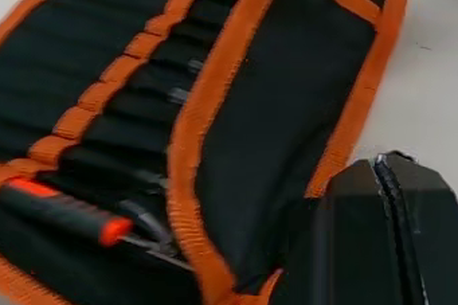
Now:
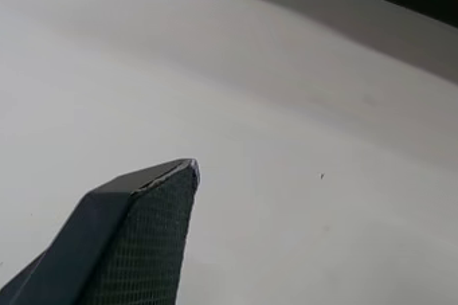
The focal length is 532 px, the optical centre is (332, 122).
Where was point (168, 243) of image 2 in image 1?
on the gripper
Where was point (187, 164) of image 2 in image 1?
on the gripper
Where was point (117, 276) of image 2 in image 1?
on the gripper
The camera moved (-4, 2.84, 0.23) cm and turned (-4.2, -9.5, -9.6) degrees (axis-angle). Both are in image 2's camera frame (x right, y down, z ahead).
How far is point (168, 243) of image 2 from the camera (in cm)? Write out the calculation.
Match in image 1: it moves with the camera, so can't triangulate
Depth by eye ≈ 8.6 cm
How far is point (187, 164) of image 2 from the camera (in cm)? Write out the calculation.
Match in image 1: it moves with the camera, so can't triangulate
Depth by eye ≈ 9.7 cm
